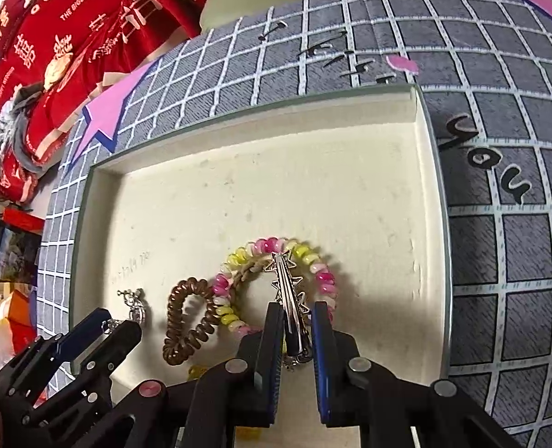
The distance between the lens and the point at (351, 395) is 2.5 in.
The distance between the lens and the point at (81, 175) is 12.7 in.
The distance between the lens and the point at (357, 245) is 5.9 in.
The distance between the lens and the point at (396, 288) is 5.3 in.
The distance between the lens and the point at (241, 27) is 10.0 in.
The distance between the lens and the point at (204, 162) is 8.3 in.
